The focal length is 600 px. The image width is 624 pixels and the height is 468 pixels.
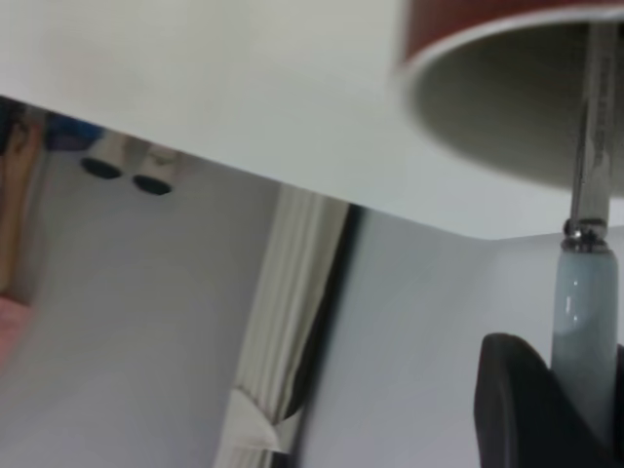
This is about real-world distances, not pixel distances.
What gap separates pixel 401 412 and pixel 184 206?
2.834ft

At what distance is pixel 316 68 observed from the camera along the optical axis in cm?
37.6

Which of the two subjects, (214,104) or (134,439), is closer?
(214,104)

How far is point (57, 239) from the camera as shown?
54.91 inches

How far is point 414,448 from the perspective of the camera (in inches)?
28.95

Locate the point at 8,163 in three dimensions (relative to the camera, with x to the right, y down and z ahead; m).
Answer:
(-0.697, -0.175, 1.356)

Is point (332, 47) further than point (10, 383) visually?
No

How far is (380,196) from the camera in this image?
60.2cm

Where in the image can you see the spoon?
[585,332]

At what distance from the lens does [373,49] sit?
13.30 inches

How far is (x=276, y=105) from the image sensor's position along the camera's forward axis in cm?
44.7

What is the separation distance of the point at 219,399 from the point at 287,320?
38.8 centimetres

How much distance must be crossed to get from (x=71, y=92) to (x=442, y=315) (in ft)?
1.614

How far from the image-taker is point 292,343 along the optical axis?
46.39 inches

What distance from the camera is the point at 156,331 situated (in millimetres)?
1426

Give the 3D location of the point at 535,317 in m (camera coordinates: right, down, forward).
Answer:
(0.209, 0.074, 0.578)

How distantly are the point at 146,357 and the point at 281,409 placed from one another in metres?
0.411

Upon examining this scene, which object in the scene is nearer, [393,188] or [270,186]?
[393,188]
